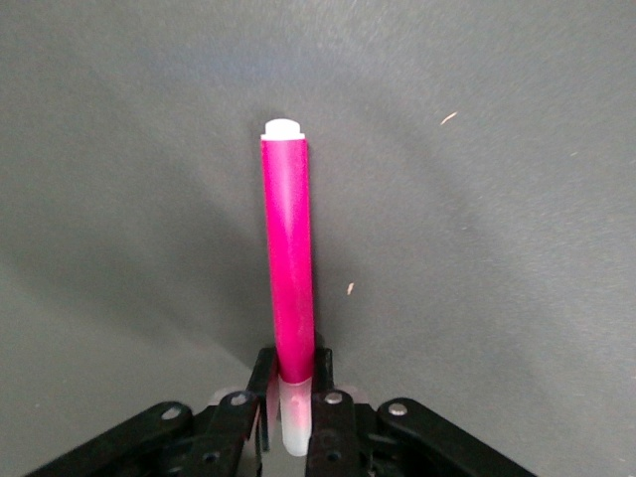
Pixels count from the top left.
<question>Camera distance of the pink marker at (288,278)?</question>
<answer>roughly 136 mm</answer>
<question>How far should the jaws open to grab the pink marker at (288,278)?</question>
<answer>roughly 14 mm</answer>
